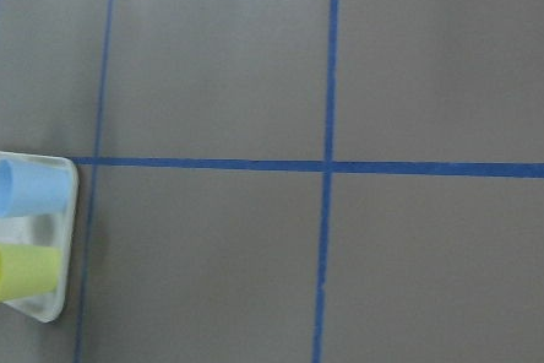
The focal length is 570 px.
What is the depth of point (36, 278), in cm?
71.3
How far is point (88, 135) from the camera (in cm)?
75.8
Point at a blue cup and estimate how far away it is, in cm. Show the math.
Position in the image: (26, 188)
Edges: (30, 163), (30, 215)
Apparent size = 215 - 163 = 52 px
Real size ≈ 6.5 cm
Distance = focal length * real size / apparent size = 570 * 6.5 / 52 = 71.2 cm
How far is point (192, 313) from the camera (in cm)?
58.2
